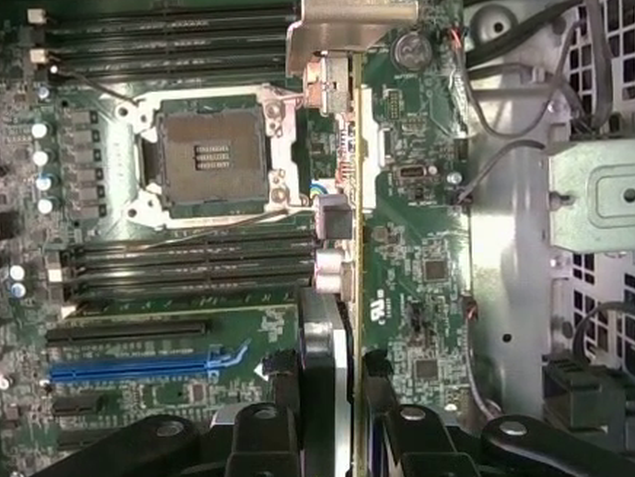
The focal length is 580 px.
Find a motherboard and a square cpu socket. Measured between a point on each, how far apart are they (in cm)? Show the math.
Motherboard: pixel (149, 207), depth ≈ 32.0 cm
Square cpu socket: pixel (213, 153), depth ≈ 31.8 cm
Offset in the image plane ≈ 4.7 cm
Depth offset = 32.0 - 31.8 = 0.2 cm
Total distance = sqrt(offset in the image plane^2 + depth offset^2) = sqrt(4.7^2 + 0.2^2) = 4.7 cm
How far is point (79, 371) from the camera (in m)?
0.32
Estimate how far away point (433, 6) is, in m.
0.32
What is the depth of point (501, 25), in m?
0.34
